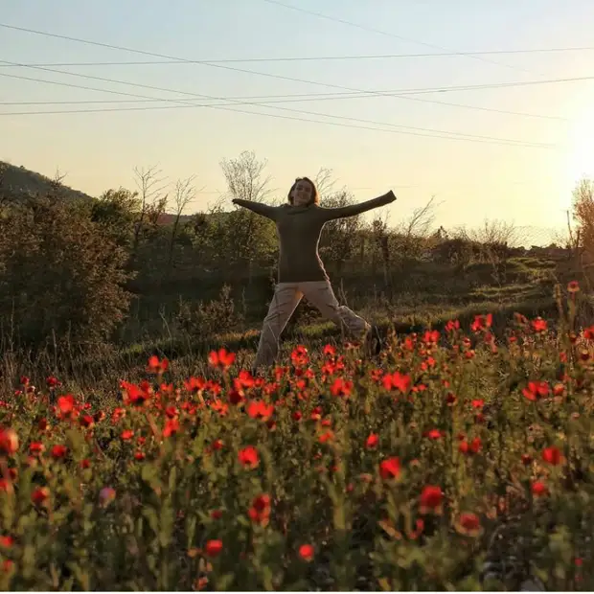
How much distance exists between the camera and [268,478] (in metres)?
2.49

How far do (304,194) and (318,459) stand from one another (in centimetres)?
478

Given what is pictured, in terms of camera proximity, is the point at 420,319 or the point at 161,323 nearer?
the point at 420,319

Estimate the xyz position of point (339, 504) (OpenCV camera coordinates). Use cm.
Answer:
(13, 66, 222)

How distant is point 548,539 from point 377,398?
44.6 inches

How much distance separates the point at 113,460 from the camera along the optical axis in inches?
134

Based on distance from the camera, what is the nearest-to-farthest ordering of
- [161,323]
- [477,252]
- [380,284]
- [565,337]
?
[565,337], [161,323], [380,284], [477,252]

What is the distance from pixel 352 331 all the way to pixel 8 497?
3.80 metres

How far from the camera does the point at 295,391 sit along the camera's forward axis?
144 inches

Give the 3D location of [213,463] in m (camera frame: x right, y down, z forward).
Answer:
(-0.33, 0.65, 2.76)

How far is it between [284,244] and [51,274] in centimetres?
1217

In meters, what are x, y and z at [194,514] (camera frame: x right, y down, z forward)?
(-0.37, 0.79, 2.57)

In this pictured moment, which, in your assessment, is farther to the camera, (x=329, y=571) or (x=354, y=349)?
(x=354, y=349)

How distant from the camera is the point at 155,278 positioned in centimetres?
2928

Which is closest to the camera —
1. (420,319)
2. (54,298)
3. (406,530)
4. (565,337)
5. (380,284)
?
(406,530)

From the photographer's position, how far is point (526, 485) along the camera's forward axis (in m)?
2.54

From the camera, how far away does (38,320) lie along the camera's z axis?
17.6m

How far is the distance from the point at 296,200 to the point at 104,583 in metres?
5.52

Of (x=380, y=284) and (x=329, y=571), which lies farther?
(x=380, y=284)

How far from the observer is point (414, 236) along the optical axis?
3291cm

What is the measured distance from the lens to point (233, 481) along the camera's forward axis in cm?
268

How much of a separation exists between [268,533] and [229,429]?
2.40 feet

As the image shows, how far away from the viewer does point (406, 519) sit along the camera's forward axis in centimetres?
209
